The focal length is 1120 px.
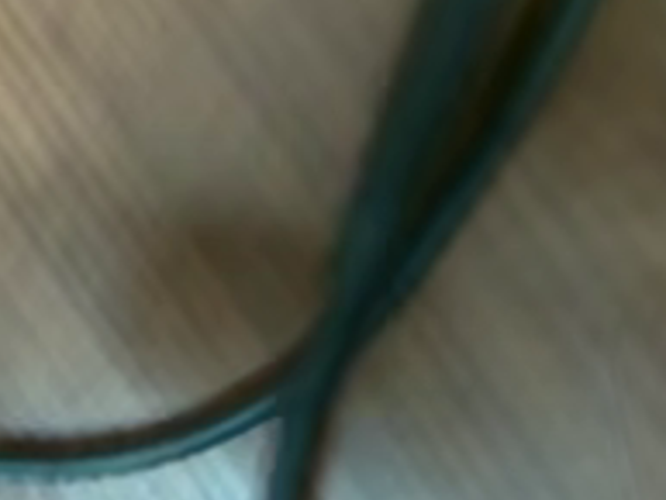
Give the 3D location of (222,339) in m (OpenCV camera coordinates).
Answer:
(-0.013, 0.010, 0.126)

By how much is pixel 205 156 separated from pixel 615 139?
0.140ft

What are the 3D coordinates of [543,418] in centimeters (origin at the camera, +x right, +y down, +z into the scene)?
(2.1, 1.7, 11.7)

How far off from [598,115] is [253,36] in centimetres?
3.6

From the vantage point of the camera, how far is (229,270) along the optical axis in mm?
125

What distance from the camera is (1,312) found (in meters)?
0.13

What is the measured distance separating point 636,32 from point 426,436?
0.149ft

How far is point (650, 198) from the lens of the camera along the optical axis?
0.11 m

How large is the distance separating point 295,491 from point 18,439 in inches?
1.41

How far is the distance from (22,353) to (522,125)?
64 mm

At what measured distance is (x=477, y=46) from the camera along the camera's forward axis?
11.5 centimetres

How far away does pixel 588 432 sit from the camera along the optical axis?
0.12 metres

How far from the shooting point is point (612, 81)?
112 mm

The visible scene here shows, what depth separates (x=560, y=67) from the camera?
11.3cm

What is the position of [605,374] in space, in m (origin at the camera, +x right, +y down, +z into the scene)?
(0.026, 0.012, 0.115)

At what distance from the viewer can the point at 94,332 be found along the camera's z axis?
5.13 inches

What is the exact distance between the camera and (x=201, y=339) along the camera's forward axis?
126 millimetres
